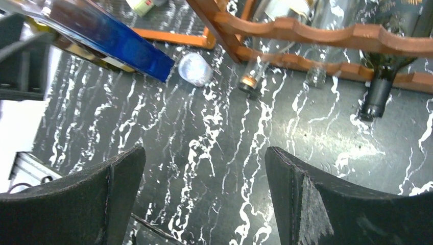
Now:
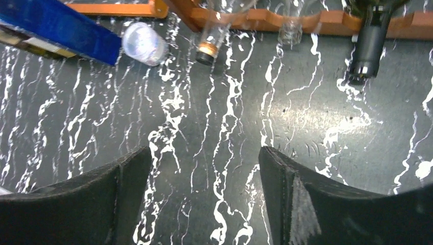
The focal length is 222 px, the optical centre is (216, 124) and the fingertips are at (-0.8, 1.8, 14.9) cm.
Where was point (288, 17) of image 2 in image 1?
[315, 62]
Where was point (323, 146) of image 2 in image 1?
[335, 167]
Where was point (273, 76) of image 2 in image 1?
[299, 106]
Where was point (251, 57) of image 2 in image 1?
[282, 89]
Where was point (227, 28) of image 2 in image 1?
[266, 65]
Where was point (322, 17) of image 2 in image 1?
[342, 67]
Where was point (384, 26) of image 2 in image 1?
[390, 81]
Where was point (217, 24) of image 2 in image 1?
[258, 61]
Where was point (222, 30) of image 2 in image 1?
[261, 66]
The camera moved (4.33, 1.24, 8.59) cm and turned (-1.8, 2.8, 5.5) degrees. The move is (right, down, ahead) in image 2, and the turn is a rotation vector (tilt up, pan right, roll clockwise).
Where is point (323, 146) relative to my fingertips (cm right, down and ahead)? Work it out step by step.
In image 1: (335, 167)
Lens distortion: small
With the camera's turn undone = (335, 167) rotated by (1.8, -2.8, -5.5) degrees = (324, 148)
Disparity in y = 148 − 146 = 2 px, too small to triangulate
Estimated depth ≈ 30.3 cm
Right of the camera = (x − centre x) × depth ÷ focal length = (323 − 216) × 30.3 ÷ 222 = 14.6 cm
Down from the camera = (y − centre y) × depth ÷ focal length = (146 − 124) × 30.3 ÷ 222 = 3.0 cm
Offset = (right, down, depth) − fingertips = (14.6, 3.0, 30.3) − (-0.8, 1.8, 14.9) = (15.4, 1.2, 15.4) cm
Is that point where the fingertips would close? no
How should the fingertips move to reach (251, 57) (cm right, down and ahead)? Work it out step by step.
In image 1: (282, 89)
Lens distortion: small
With the camera's turn undone = (282, 89) rotated by (1.8, -2.8, -5.5) degrees = (267, 77)
Disparity in y = 77 − 57 = 20 px
Pixels from centre = 77 − 124 = -47 px
Depth = (focal length × move down − pixels from centre × move ahead) ÷ disparity = (222 × 1.24 − (-47) × 8.59) ÷ 20 = (275.28 − (-403.73)) ÷ 20 = 679.01 ÷ 20 = 34.0 cm
Right of the camera ≈ 5.3 cm
Down from the camera ≈ -10.4 cm
Offset = (right, down, depth) − fingertips = (5.3, -10.4, 34.0) − (-0.8, 1.8, 14.9) = (6.1, -12.2, 19.1) cm
Is that point where the fingertips would close? no
